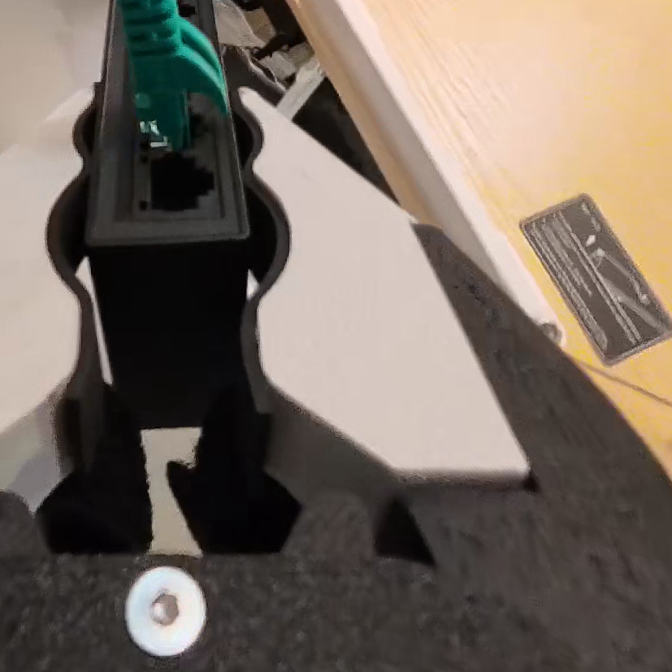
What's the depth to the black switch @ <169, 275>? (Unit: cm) 9.5 cm
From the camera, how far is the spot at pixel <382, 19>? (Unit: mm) 328 mm
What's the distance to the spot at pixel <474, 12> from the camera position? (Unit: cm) 34.1 cm
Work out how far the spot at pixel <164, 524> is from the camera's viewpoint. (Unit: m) 0.233 m
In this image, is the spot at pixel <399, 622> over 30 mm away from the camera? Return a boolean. true
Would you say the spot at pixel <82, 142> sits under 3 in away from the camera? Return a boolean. false
